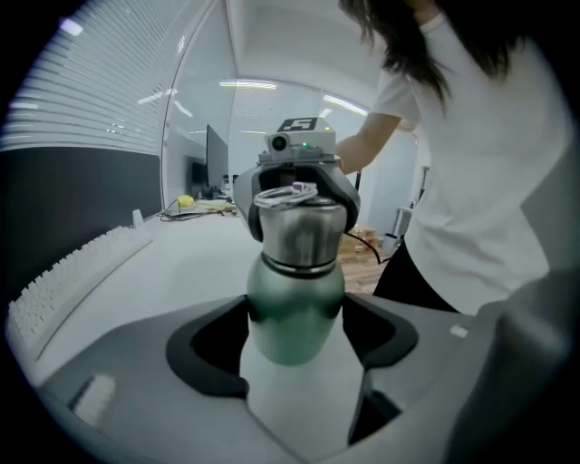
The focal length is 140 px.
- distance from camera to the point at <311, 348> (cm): 9.8
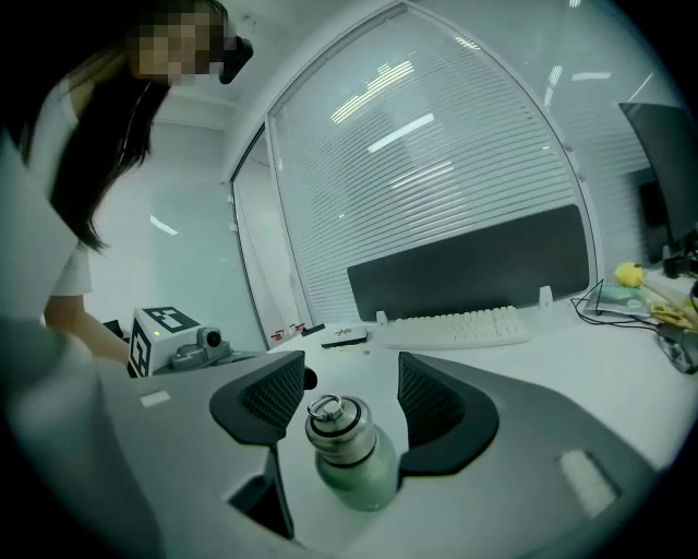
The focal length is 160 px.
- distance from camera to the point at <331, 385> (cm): 32.1
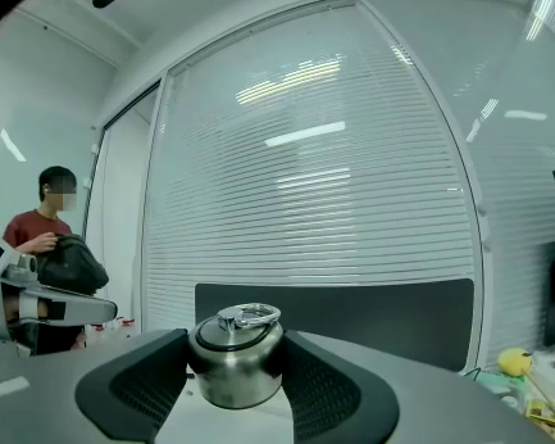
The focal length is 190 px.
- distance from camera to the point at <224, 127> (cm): 73.0
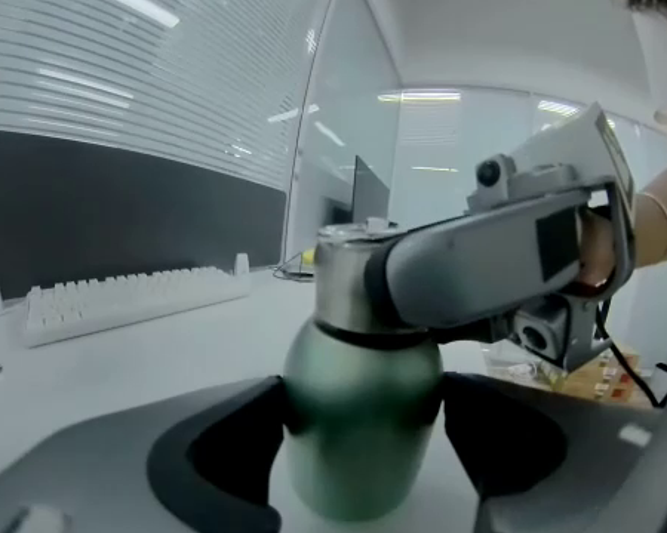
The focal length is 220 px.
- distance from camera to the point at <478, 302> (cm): 4.7
